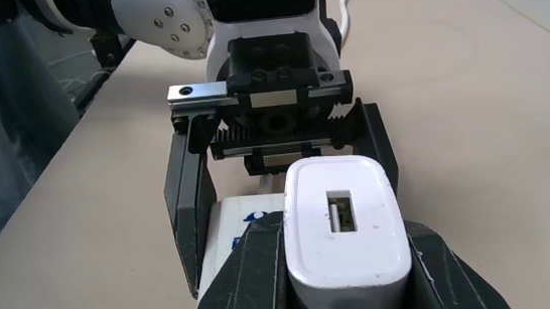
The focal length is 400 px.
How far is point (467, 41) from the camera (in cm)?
36.4
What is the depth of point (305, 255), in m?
0.070
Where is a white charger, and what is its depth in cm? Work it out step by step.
Pixel: (345, 237)
Edge pixels: (291, 282), (407, 274)
Size in the image = √((407 − 291)² + (282 − 274)²) = 116 px
Actual size ≈ 2.0 cm
Distance = focal length × actual size / size in the image = 400 × 2.0 / 116 = 6.9 cm
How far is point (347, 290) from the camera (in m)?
0.066
